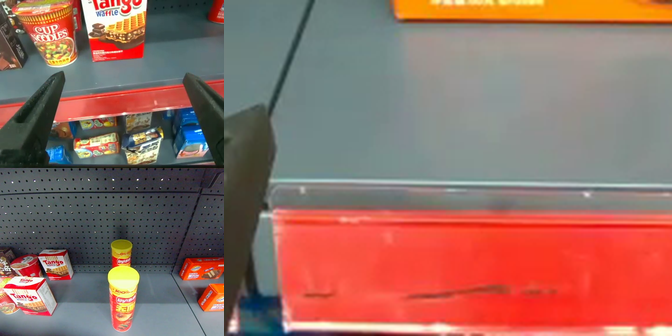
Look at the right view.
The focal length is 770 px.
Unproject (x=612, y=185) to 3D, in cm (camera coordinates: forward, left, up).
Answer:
(23.1, -5.1, -0.5)

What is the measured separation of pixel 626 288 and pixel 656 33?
0.104 meters

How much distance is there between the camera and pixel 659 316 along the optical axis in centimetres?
23.8

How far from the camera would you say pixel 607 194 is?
0.230m

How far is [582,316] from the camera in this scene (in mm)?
241

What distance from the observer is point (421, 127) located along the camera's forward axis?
0.842 ft

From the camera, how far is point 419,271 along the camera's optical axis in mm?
241

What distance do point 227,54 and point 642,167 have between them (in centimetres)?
16.1

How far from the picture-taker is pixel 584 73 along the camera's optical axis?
0.270 m

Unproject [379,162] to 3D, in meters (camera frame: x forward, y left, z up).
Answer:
(0.246, 0.022, 0.002)

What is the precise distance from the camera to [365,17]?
306 mm

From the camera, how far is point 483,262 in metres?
0.237

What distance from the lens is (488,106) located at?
262 mm

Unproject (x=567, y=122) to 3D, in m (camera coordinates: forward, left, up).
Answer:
(0.253, -0.040, 0.015)
